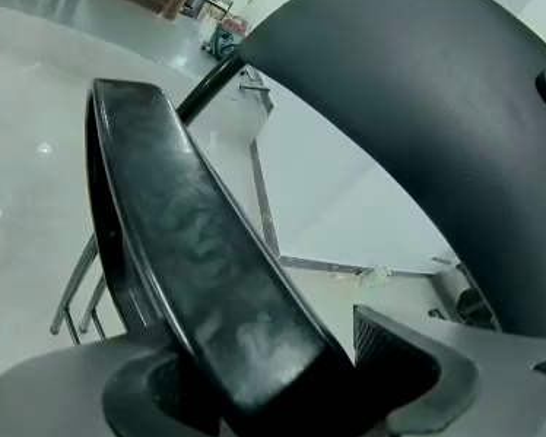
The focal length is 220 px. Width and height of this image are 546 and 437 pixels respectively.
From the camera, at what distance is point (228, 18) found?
1726mm

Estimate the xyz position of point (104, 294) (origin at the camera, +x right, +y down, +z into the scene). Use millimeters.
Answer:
(-529, 242, 598)

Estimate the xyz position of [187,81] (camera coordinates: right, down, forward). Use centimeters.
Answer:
(-57.4, -88.2, 125.2)

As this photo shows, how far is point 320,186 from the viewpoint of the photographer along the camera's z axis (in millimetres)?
929

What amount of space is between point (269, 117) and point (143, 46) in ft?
3.47

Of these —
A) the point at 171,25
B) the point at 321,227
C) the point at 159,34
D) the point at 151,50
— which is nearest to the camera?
the point at 321,227

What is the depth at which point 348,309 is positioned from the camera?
1199mm

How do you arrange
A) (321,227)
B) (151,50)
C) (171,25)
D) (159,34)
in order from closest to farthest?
(321,227) < (151,50) < (159,34) < (171,25)

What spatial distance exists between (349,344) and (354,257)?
0.48 metres

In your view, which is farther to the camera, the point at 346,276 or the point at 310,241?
the point at 346,276

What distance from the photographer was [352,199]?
0.84 m

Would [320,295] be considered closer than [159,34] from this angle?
Yes

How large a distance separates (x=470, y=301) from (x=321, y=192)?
159.8 cm

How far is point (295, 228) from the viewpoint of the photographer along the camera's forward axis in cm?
100.4

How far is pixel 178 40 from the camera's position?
1.68m

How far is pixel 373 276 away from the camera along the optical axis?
1.34 metres

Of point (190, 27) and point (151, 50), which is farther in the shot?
point (190, 27)

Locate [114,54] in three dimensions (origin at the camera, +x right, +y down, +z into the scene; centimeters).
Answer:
(-100.2, -97.5, 100.7)

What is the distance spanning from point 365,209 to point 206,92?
2.780 ft

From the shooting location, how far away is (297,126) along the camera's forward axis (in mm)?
1215

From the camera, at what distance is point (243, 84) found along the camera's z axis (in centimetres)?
172.3

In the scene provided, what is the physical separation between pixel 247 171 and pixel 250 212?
0.36 m

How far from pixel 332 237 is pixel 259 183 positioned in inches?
24.02
